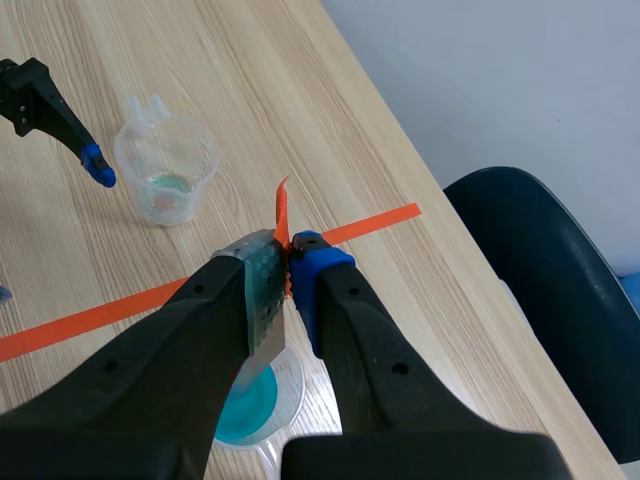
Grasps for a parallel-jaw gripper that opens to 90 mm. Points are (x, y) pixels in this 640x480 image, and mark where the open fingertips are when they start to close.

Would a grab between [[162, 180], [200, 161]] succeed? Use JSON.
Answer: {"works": false, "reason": "too_narrow"}

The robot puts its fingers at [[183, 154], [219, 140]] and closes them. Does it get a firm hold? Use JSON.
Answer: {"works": true}

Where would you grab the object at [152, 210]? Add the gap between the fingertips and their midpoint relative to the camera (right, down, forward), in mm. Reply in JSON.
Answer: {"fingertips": [[96, 152], [152, 156]], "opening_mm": 50, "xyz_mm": [-197, -82, 381]}

